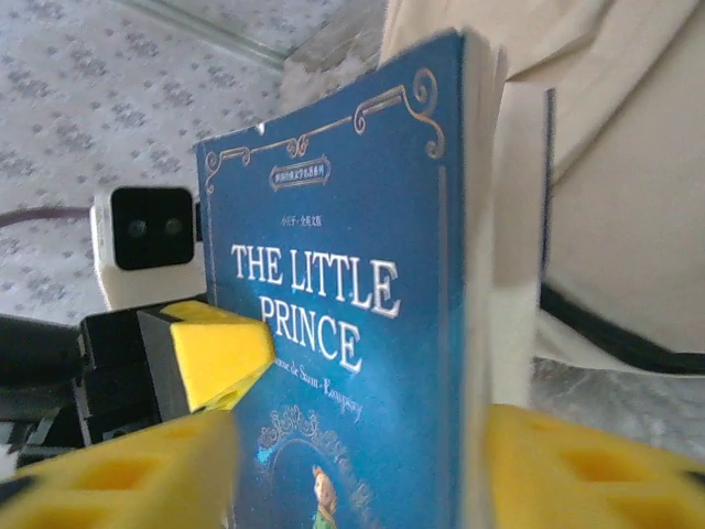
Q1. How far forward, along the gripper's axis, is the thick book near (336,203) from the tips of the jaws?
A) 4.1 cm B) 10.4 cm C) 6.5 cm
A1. A

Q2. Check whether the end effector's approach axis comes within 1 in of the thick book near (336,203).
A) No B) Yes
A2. A

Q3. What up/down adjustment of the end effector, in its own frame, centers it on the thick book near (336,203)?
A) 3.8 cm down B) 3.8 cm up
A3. B

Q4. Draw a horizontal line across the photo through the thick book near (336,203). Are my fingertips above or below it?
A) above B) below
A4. B

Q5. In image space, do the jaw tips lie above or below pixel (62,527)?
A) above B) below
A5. A

